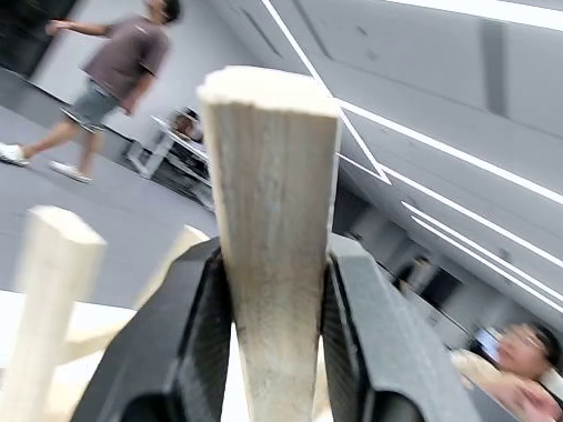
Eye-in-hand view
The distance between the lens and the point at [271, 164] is 6 centimetres.
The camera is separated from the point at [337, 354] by 7 centimetres.
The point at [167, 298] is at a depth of 7 centimetres.
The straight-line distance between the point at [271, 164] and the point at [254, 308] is 3 centimetres.
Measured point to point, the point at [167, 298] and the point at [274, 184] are 3 centimetres apart.
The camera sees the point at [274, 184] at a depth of 6 centimetres.
